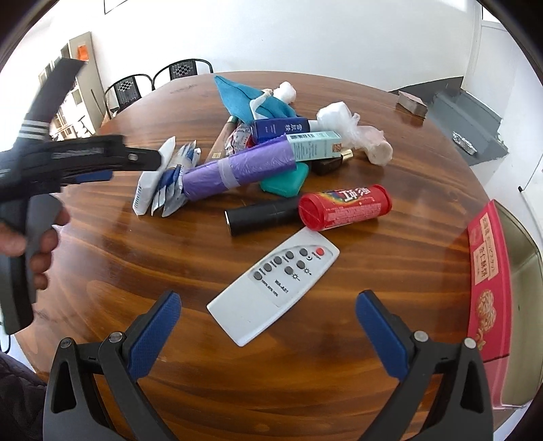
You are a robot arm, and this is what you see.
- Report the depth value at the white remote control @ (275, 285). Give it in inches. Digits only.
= 6.0
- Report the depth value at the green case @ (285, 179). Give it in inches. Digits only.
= 7.9
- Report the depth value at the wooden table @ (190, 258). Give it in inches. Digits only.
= 6.6
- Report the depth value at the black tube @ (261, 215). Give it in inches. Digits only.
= 6.8
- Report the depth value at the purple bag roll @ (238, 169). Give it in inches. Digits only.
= 7.1
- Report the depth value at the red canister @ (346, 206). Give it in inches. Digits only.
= 6.2
